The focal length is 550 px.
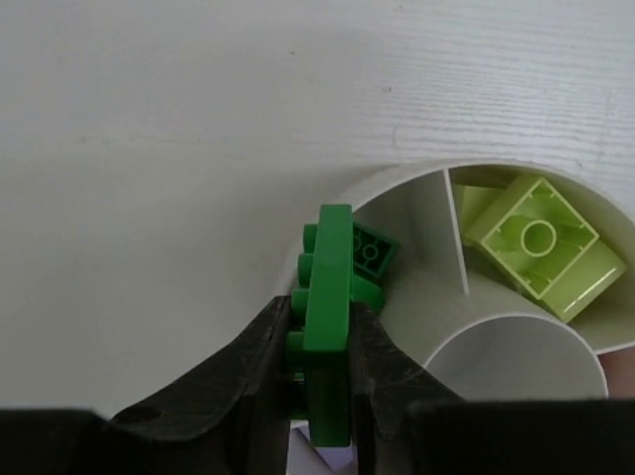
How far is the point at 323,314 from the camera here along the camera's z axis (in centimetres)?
12.2

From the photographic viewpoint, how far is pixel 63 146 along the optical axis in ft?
0.85

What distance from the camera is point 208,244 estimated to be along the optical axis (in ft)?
0.88

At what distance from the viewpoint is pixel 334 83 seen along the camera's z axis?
10.24 inches

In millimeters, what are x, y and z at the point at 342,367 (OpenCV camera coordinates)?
(5, 28, 116)

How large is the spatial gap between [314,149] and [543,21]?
12.6cm

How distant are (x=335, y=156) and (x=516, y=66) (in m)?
0.10

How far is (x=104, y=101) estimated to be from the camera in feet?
0.84

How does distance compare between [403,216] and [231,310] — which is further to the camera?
[231,310]

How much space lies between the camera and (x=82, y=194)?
261 millimetres

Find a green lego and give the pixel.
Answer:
(334, 307)

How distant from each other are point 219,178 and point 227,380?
0.18m

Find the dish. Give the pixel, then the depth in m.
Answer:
(519, 377), 0.185 m

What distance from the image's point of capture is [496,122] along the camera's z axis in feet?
0.87

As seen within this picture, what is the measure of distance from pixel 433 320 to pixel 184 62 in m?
0.17

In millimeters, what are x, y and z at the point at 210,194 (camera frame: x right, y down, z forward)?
(-50, -21, 264)

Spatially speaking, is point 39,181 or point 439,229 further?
point 39,181

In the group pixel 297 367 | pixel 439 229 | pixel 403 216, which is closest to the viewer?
pixel 297 367

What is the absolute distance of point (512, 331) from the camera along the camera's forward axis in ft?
0.58
